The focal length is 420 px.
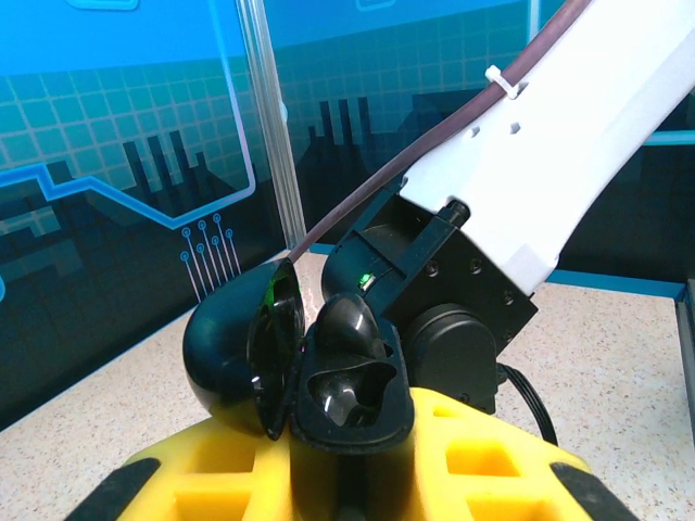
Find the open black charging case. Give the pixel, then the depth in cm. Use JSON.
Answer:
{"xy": [350, 396], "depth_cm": 7.4}

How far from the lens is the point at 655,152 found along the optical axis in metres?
0.57

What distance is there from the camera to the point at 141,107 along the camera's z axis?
661mm

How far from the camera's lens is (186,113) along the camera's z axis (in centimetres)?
72.7

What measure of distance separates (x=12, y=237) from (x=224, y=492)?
2.092 ft

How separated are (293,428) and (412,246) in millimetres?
101

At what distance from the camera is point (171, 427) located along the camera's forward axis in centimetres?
49.0

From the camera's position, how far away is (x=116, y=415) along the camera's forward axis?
1.710ft

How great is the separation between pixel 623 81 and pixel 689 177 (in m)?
0.55

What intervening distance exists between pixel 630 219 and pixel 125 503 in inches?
28.89

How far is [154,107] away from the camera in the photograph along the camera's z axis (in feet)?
2.23

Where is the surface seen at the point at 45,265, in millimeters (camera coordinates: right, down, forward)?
(-413, 8, 571)

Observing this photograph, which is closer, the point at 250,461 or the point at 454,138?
the point at 250,461

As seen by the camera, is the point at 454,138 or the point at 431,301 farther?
the point at 454,138

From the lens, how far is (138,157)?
26.25 inches

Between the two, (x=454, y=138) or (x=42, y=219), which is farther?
(x=42, y=219)

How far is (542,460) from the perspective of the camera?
61 mm

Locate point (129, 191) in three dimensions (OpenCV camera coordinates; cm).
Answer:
(-34.2, -10.7, 66.1)
